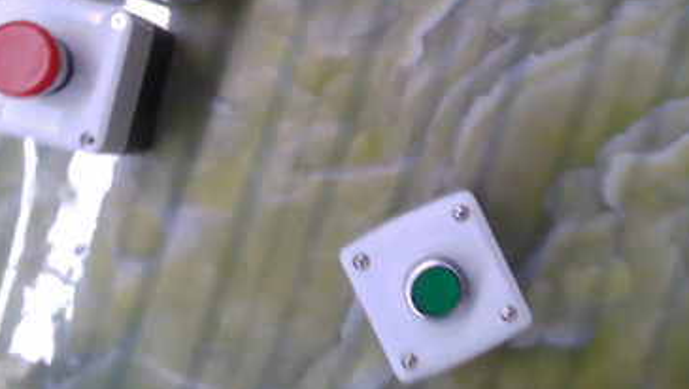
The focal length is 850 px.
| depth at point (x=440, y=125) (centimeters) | 46.4 |
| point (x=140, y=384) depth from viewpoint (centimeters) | 48.8 |
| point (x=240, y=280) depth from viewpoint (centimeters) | 48.0 |
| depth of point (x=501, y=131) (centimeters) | 46.0 |
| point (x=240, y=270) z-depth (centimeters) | 47.9 |
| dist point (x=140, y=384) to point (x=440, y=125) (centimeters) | 22.0 |
